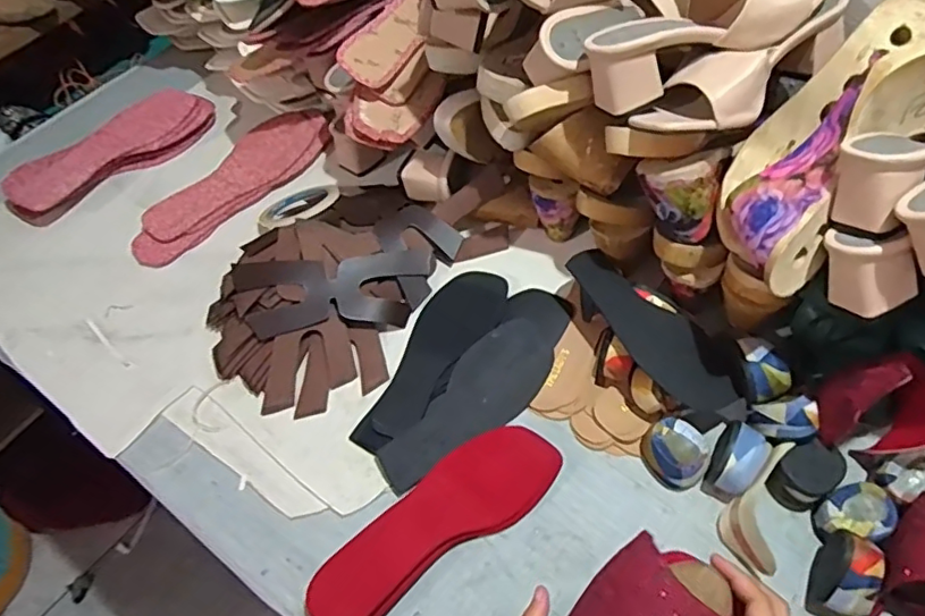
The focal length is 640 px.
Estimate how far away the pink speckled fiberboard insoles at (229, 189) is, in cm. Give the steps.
Endpoints: (131, 254), (326, 119)
True span: about 29.8 cm
Apparent span = sqrt((326 - 131)^2 + (254 - 119)^2) = 237 px
Depth = focal length * true span / apparent span = 640 * 29.8 / 237 = 80.5 cm
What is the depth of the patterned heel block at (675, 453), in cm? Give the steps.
Endpoints: (675, 417), (675, 489)
True span: about 6.8 cm
Apparent span = 489 - 417 = 72 px
Depth = focal length * true span / apparent span = 640 * 6.8 / 72 = 60.4 cm
